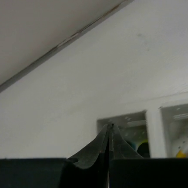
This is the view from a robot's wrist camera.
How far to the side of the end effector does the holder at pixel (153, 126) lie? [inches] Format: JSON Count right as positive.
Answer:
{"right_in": 2.1}
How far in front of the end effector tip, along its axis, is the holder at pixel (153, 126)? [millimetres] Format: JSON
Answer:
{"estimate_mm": 42}
